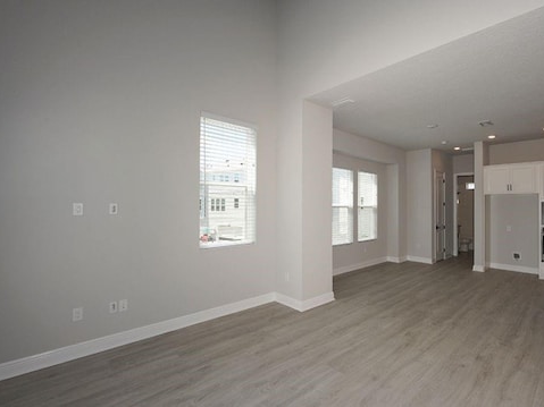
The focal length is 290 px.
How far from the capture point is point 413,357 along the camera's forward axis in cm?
268

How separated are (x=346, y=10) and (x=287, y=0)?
1360mm

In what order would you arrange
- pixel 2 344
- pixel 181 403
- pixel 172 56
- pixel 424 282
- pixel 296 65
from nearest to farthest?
pixel 181 403
pixel 2 344
pixel 172 56
pixel 296 65
pixel 424 282

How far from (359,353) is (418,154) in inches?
240

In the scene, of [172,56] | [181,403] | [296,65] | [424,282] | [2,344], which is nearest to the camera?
[181,403]

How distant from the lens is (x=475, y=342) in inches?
115

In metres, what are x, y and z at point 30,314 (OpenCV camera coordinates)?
(-2.08, 0.96, 2.71)

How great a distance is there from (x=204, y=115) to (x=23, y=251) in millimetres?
2257

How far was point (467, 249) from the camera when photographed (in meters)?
8.64

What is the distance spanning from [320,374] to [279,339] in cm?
77

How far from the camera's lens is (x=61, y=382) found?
2.54m

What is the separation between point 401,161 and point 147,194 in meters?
6.33

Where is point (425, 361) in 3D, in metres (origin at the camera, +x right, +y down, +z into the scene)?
(1.44, 1.47, 2.62)

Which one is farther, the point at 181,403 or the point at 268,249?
the point at 268,249

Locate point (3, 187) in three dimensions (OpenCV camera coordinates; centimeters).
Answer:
(-220, -13, 261)

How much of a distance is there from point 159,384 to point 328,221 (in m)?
2.89

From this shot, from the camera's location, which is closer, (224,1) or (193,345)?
(193,345)

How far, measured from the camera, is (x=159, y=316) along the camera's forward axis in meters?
3.40

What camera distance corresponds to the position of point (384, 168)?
733 cm

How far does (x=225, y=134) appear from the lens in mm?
3973

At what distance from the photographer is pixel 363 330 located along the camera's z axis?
3320 millimetres

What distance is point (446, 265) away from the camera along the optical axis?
670cm

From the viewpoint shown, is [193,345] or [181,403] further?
[193,345]
